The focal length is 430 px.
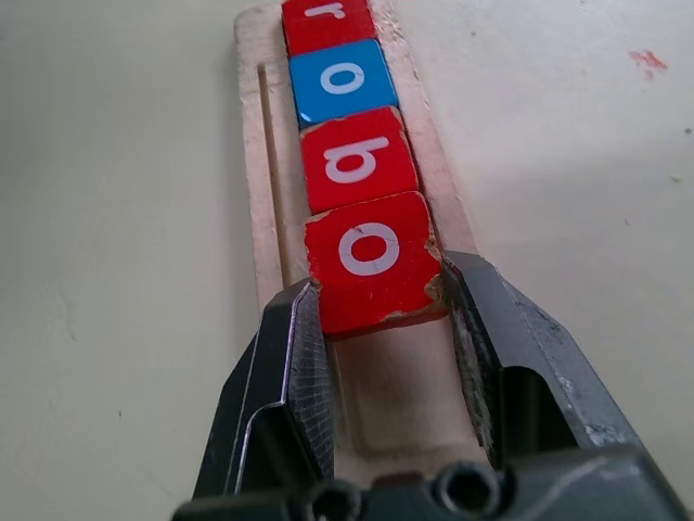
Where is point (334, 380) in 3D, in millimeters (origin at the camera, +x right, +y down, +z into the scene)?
(-2, 31, 111)

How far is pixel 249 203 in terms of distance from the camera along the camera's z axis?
0.413ft

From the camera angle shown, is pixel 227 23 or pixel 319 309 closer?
pixel 319 309

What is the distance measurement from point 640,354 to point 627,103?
0.09 metres

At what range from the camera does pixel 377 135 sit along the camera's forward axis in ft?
0.42

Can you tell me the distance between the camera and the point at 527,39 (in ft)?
0.52

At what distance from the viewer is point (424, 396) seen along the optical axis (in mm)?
105

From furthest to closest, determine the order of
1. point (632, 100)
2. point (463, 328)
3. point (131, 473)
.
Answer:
1. point (632, 100)
2. point (131, 473)
3. point (463, 328)

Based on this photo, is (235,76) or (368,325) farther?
(235,76)

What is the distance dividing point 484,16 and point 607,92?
2.12 inches

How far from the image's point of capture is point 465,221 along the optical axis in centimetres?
12.3

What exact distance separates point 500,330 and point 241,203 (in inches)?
3.70

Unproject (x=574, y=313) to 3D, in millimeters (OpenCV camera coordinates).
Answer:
(63, 14, 115)

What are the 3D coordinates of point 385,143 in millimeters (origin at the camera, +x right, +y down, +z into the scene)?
(13, -34, 126)

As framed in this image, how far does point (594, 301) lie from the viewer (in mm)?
116

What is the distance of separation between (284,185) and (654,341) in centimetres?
11.0

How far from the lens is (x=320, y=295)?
10.0 cm

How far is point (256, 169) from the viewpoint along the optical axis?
13.0 cm

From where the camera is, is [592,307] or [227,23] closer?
[592,307]

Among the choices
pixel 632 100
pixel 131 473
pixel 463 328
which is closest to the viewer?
pixel 463 328

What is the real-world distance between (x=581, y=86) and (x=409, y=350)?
11.4cm

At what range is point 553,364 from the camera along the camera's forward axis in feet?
0.20
